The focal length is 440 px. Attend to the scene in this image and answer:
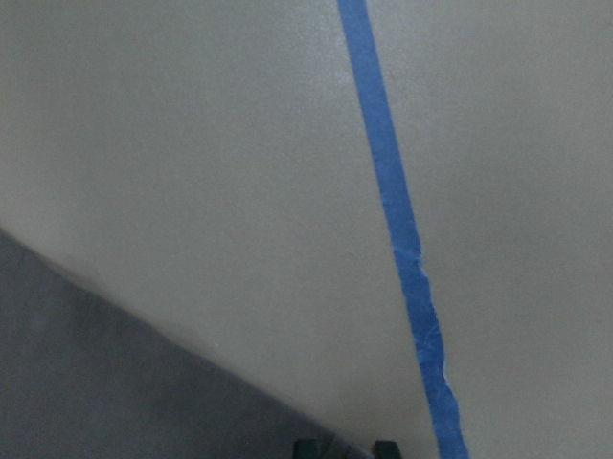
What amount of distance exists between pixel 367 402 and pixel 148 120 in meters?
0.134

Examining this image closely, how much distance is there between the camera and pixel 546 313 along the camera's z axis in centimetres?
15.7

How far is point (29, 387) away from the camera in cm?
16.8

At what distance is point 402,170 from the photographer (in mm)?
163

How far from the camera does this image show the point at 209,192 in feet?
0.549

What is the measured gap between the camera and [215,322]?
165mm

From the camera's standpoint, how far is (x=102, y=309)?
0.550 feet

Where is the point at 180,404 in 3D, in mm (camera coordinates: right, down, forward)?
(-47, 66, 164)

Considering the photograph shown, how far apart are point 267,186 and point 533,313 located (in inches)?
4.17

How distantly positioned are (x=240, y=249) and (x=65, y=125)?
8.5 cm

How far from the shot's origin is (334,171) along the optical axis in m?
0.165

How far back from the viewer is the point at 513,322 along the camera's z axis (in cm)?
15.8

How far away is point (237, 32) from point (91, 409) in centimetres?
15.3

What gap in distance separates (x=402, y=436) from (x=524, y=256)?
0.255ft

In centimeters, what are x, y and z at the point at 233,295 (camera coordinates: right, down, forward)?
(-2.8, 2.5, 16.5)

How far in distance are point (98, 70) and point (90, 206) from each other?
0.053 meters

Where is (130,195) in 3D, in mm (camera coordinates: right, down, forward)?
(-68, -12, 169)

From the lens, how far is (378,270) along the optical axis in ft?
0.531
